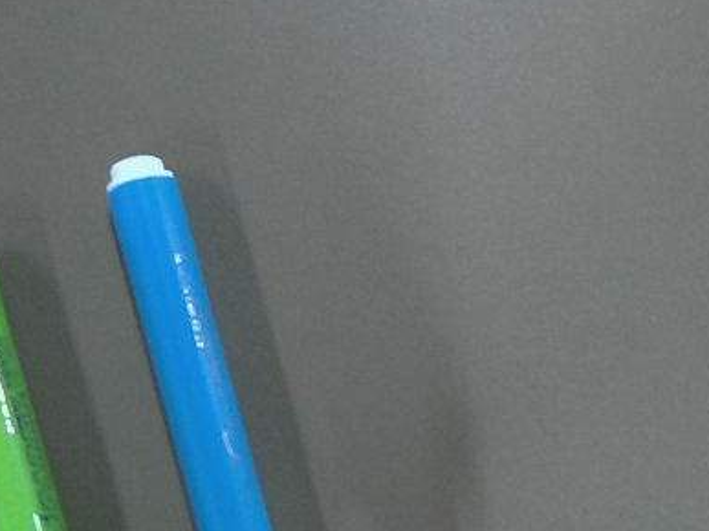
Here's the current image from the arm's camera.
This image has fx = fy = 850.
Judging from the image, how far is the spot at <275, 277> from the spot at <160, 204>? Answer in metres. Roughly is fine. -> 0.03 meters
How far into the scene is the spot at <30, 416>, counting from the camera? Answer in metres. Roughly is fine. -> 0.18 meters
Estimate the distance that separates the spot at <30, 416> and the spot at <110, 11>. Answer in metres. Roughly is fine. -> 0.09 meters
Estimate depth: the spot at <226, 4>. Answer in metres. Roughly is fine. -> 0.19 meters
